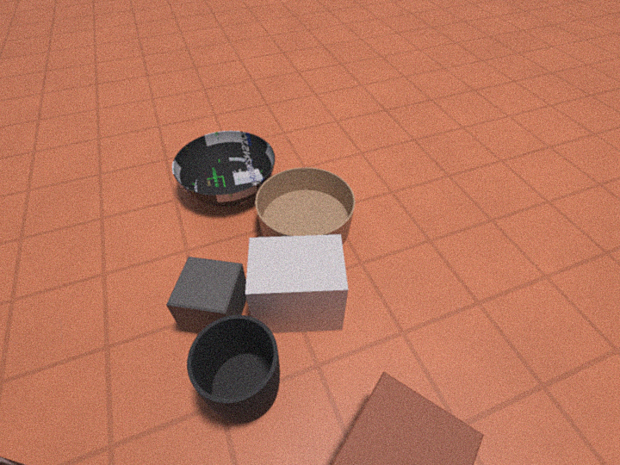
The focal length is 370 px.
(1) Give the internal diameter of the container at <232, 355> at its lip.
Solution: 0.04 m
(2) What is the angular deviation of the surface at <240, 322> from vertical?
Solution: 2°
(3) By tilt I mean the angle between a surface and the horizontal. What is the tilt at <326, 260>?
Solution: 0°
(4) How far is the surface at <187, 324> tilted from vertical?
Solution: 0°
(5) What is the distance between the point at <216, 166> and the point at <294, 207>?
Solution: 0.09 m
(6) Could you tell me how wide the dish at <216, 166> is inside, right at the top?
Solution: 0.08 m
